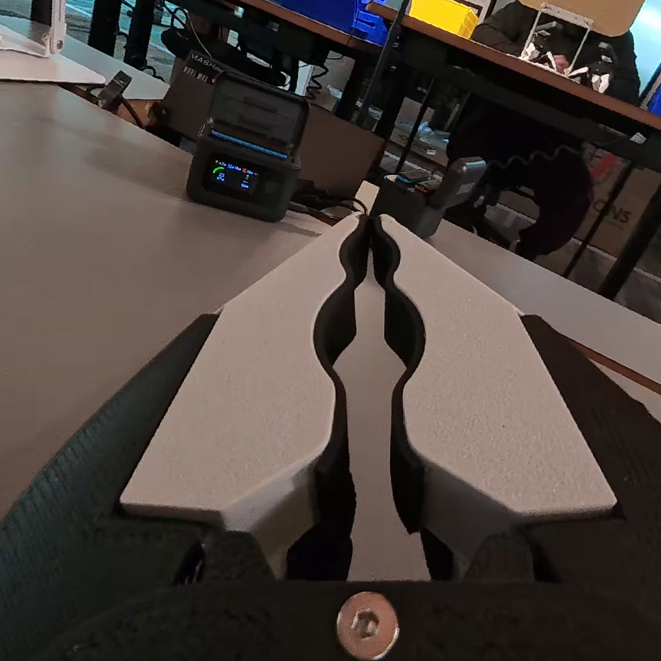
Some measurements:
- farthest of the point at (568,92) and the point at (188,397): The point at (568,92).
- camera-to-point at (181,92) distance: 23 inches.
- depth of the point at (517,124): 60 inches.
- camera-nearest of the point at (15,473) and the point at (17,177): The point at (15,473).
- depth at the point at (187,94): 23 inches.
